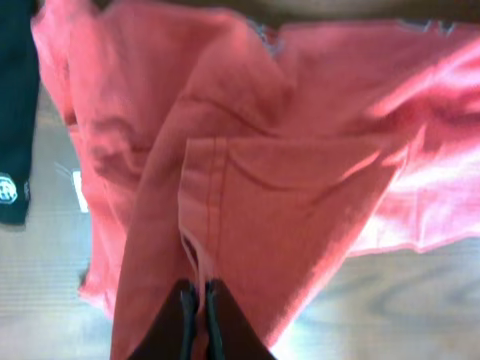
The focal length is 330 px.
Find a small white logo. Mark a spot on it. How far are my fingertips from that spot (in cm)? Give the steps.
Where the fingertips would meet: pixel (197, 295), depth ≈ 9.5 cm
Small white logo: pixel (3, 186), depth ≈ 25.8 cm
Forward = object depth - fingertip depth = 25.8 - 9.5 = 16.3 cm
Right of the fingertips ≈ -15.7 cm
Down from the fingertips ≈ -2.9 cm
Straight-line distance = sqrt(forward^2 + right^2 + down^2) = sqrt(16.3^2 + (-15.7)^2 + (-2.9)^2) = 22.8 cm
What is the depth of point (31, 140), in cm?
25.6
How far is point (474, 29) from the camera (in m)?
0.257
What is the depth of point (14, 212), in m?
0.268
